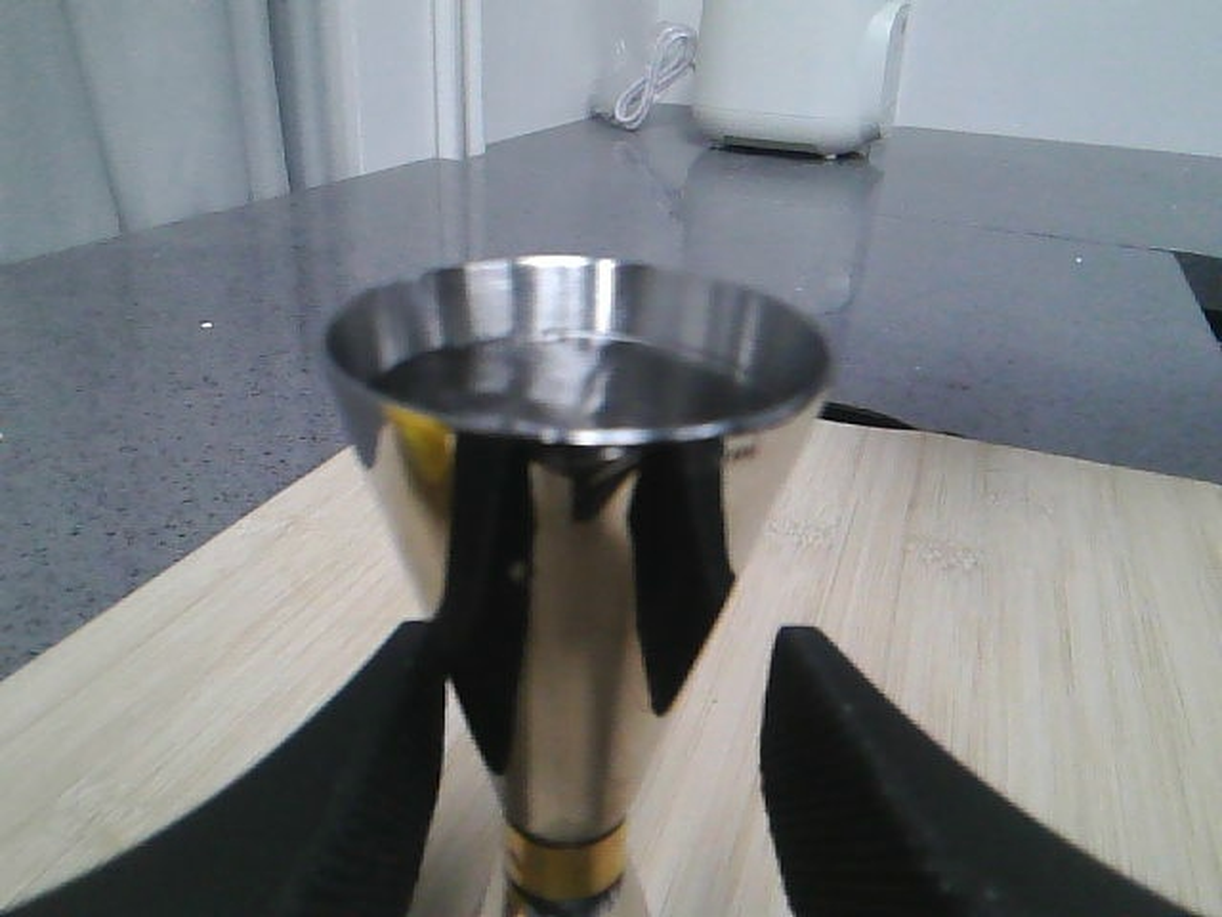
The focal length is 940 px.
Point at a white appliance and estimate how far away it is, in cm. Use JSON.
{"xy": [795, 75], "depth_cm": 93.7}
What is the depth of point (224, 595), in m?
0.24
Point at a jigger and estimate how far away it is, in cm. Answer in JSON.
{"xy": [562, 539], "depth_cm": 7.2}
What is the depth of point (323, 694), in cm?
20.7
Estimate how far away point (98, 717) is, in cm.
19.8
